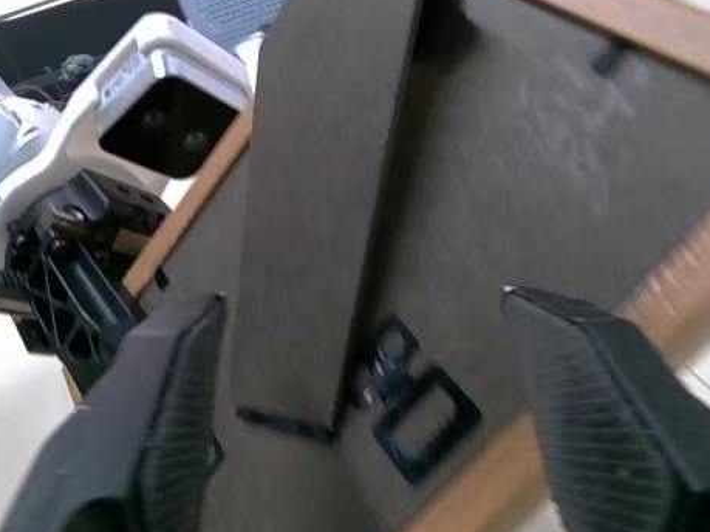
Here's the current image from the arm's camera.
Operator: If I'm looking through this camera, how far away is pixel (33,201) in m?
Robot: ~0.196 meters.
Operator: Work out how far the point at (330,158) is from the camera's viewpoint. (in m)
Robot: ~0.130 meters.
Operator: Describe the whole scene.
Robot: A dark grey surface with wooden edging holds a long, dark grey slab-like piece and a small black part with openings in it. Two dark ribbed gripper fingers reach in from the bottom corners. At the upper left, beyond the wooden edge, are a white device with a glossy black face and some black mechanical parts.
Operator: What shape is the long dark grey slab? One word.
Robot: Rectangular
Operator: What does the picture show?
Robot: A gripper's view of a dark, wood-edged surface with a long grey slab and a small black part on it, next to some white and black equipment.
